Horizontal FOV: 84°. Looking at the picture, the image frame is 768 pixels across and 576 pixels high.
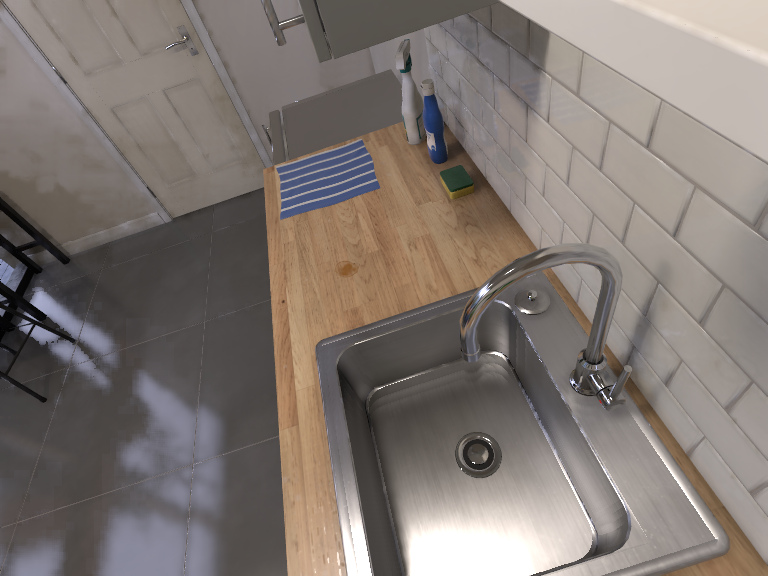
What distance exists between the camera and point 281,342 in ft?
3.070

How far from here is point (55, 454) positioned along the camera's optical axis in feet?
6.575

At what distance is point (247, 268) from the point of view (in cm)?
255.8

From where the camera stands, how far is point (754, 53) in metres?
0.095

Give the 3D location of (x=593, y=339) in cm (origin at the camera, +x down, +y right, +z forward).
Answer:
(7.4, 30.3, 61.5)

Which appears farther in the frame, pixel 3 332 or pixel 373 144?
pixel 3 332

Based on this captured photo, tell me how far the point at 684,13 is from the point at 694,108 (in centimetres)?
2.5

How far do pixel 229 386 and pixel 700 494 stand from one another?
6.121ft

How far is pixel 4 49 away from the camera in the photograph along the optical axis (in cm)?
220.7

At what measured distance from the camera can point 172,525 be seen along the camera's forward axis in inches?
65.31

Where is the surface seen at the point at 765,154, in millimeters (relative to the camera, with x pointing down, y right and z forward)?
(-31, 90, 100)

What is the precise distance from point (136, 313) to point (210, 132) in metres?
1.226

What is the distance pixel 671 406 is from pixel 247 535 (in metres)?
1.520

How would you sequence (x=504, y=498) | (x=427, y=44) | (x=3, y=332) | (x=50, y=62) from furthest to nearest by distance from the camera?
(x=3, y=332), (x=50, y=62), (x=427, y=44), (x=504, y=498)

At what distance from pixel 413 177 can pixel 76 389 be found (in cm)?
216.5

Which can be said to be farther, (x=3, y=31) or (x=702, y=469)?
(x=3, y=31)

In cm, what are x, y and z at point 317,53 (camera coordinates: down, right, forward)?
(-30.2, -8.6, 54.8)

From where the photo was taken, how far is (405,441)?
904 mm

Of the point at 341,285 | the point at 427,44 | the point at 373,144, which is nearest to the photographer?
the point at 341,285

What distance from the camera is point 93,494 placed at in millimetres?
1823

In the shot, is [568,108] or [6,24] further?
[6,24]

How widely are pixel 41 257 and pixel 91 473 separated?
6.464 ft

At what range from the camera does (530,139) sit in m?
0.785
